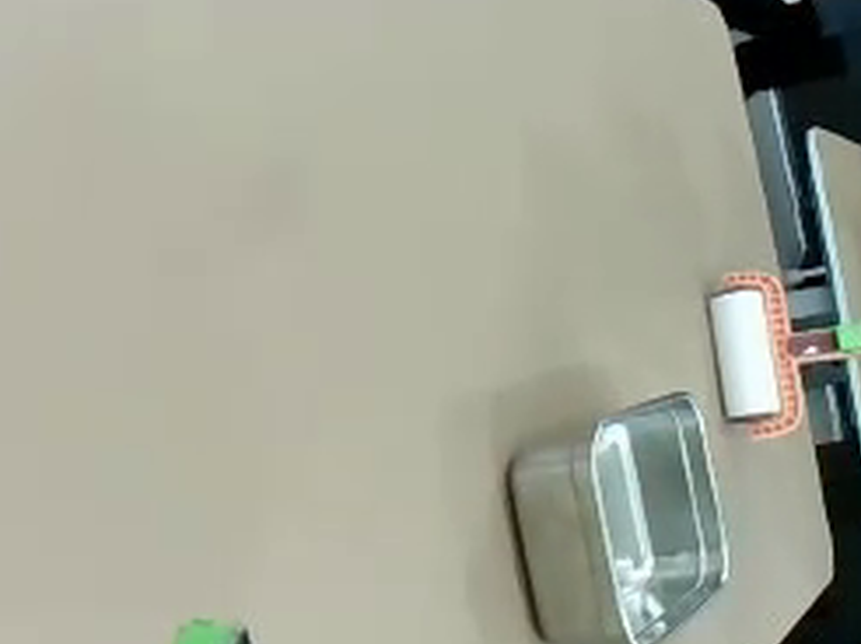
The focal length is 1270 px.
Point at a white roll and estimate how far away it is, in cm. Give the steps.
Location: (733, 313)
Edges: (736, 290), (756, 418)
Size in pixels = √((756 - 736)² + (418 - 290)²) = 130 px
Physical size ≈ 10.5 cm
Depth = focal length × physical size / size in pixels = 1270 × 10.5 / 130 = 102.6 cm
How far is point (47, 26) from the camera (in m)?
0.409
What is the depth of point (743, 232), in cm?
116.3
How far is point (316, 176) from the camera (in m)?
0.550
